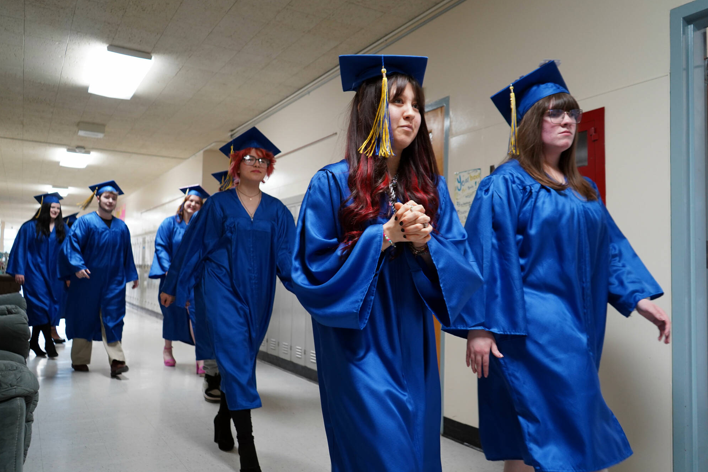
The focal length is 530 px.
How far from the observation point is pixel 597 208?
6.20 ft

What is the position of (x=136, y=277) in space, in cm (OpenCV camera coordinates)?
(-218, 42, 534)

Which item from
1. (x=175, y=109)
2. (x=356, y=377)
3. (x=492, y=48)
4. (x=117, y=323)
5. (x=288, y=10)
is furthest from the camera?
(x=175, y=109)

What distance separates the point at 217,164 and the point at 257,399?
6.29 meters

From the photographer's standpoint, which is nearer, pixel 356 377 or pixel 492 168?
pixel 356 377

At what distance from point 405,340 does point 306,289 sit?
0.95 feet

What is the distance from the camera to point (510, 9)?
3.11 metres

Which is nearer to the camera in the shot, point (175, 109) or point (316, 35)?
point (316, 35)

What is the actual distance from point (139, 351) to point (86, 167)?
5254mm

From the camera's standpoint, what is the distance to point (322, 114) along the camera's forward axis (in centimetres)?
522

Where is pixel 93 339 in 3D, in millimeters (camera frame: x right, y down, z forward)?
(-2368, 943, 4847)

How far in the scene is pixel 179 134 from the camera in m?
7.54

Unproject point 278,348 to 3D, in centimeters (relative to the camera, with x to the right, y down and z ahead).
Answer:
(-81, 120, 569)

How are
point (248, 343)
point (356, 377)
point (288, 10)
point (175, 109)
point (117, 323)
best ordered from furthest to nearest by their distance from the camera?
point (175, 109), point (117, 323), point (288, 10), point (248, 343), point (356, 377)

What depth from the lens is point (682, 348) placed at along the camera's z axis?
222 cm

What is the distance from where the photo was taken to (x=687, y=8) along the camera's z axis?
223 centimetres

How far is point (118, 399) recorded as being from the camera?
3.98 m

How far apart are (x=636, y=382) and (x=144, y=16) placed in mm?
4024

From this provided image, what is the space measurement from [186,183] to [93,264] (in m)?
4.41

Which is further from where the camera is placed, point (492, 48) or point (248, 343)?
point (492, 48)

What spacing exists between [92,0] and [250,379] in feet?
9.77

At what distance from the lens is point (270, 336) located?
19.4 feet

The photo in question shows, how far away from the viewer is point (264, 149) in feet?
9.98
